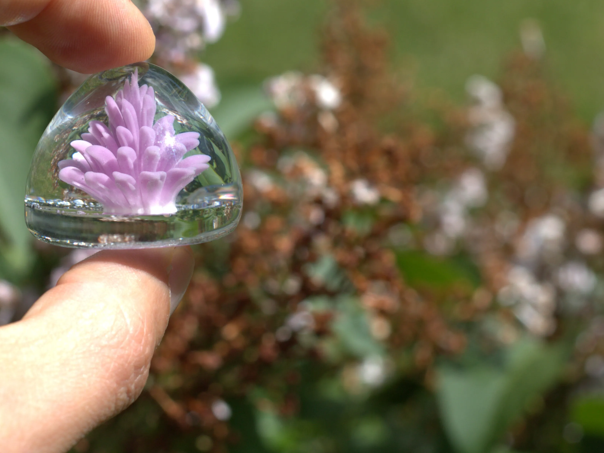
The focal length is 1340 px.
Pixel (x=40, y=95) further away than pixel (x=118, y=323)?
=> yes
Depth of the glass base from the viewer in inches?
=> about 8 in
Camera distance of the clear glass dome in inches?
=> about 8 in
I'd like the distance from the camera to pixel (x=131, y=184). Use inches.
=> about 8 in
